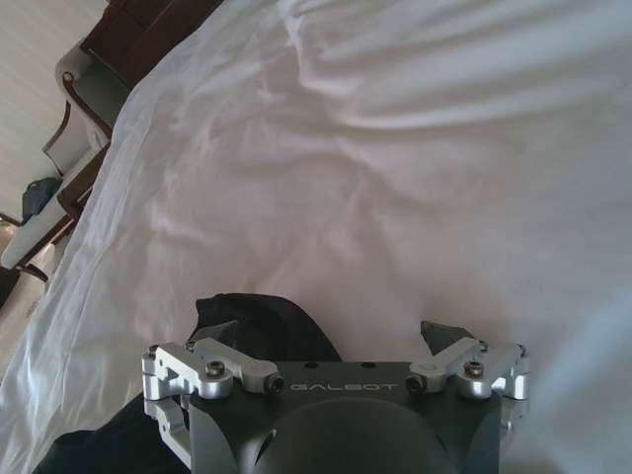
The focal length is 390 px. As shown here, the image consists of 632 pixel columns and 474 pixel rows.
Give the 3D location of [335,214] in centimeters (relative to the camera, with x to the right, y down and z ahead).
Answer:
(1.9, -2.0, 32.3)

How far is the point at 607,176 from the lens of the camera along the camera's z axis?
0.610 feet

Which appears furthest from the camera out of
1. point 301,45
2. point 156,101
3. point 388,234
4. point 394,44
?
point 156,101

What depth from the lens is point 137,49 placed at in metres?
2.548

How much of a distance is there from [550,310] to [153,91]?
3.777 ft

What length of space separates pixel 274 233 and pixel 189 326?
0.118 meters

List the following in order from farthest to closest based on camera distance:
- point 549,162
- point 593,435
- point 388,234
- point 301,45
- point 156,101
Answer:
point 156,101 → point 301,45 → point 388,234 → point 549,162 → point 593,435

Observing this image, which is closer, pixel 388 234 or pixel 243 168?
pixel 388 234

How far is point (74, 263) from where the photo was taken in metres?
0.721

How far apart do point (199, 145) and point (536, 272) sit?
0.493 metres

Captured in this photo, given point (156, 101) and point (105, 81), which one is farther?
point (105, 81)

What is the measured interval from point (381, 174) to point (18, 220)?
449.4cm

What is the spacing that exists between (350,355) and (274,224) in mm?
168

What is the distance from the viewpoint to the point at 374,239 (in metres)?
0.277

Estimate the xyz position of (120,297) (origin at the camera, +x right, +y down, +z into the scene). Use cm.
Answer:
(-22.6, 6.9, 45.6)

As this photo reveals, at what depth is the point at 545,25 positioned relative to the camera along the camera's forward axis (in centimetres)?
25.7

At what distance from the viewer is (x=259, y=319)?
0.278 m

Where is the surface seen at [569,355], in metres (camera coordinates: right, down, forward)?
(0.108, 0.049, 0.161)

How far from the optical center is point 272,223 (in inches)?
14.52

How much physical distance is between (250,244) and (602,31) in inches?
11.87

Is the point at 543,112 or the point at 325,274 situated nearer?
the point at 543,112

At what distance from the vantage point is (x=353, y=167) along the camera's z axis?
33.7 centimetres

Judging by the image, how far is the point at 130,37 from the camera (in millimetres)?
2494
